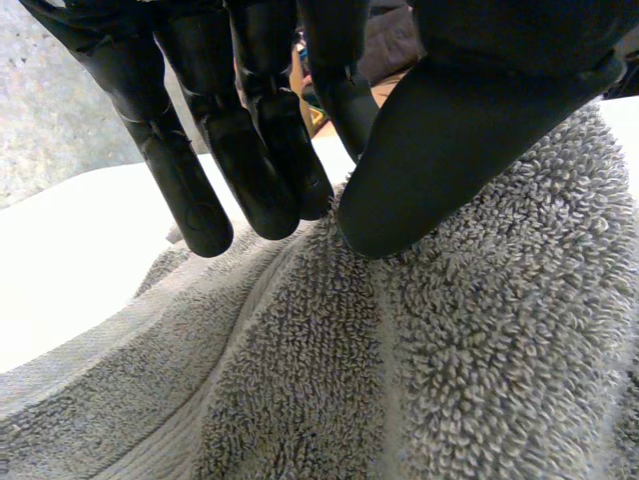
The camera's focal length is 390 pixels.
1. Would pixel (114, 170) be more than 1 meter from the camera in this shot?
No.
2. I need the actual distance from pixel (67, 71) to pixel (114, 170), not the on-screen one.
23.0 centimeters.
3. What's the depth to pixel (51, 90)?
72.5 centimeters.
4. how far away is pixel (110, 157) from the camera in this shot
84.5 centimeters.
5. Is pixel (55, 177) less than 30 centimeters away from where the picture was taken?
No.
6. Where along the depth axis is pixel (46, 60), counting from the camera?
71.9 centimeters.
